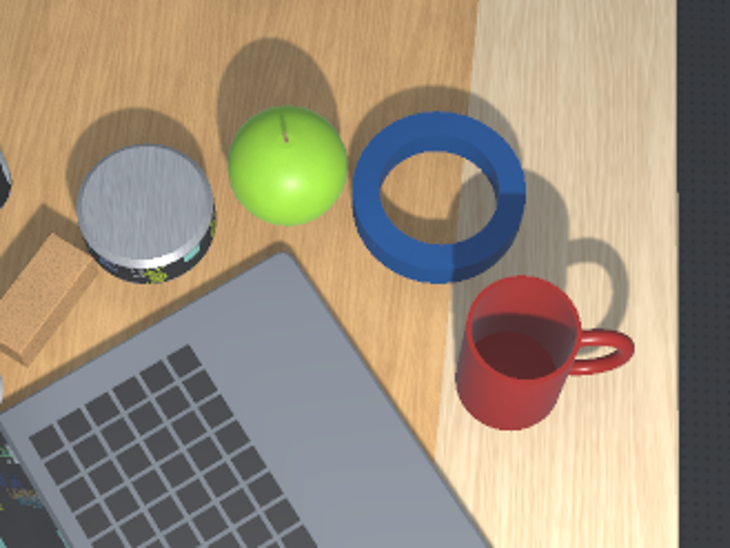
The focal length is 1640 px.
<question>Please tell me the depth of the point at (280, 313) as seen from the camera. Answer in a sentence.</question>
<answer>The camera depth at the point at (280, 313) is 101.4 cm.</answer>
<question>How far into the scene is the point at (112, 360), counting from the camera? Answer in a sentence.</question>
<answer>The camera is separated from the point at (112, 360) by 100.2 cm.</answer>
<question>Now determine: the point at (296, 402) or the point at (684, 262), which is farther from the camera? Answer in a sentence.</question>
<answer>Comparing how far the point at (296, 402) and the point at (684, 262) are from the camera, the farther is the point at (684, 262).</answer>
